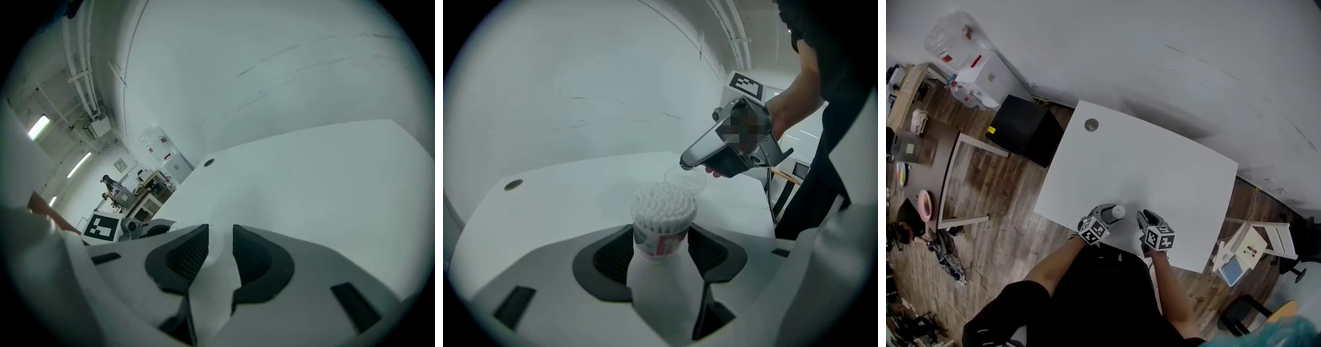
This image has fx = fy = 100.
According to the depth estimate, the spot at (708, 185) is 12.4 inches from the camera.
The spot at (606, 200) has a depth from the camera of 7.6 inches.
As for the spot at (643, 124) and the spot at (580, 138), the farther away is the spot at (643, 124).
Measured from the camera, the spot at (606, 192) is 8.4 inches away.
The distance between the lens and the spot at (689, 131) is 47.4 inches.
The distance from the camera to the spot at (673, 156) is 23.7 inches.
